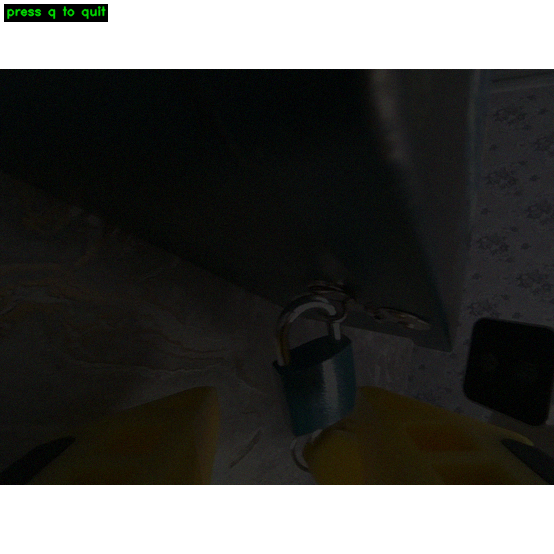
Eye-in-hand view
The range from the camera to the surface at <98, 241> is 83 mm.
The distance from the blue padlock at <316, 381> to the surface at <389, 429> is 33 mm.
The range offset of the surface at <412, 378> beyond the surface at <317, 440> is 502 mm.
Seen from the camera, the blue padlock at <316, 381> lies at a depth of 98 mm.
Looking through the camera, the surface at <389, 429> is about 66 mm away.
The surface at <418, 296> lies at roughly 78 mm from the camera.
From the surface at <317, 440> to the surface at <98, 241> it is 90 mm.
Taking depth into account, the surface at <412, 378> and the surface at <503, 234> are 296 mm apart.
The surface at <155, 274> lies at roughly 99 mm from the camera.
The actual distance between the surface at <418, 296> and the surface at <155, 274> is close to 71 mm.
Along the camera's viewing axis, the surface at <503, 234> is 577 mm out.
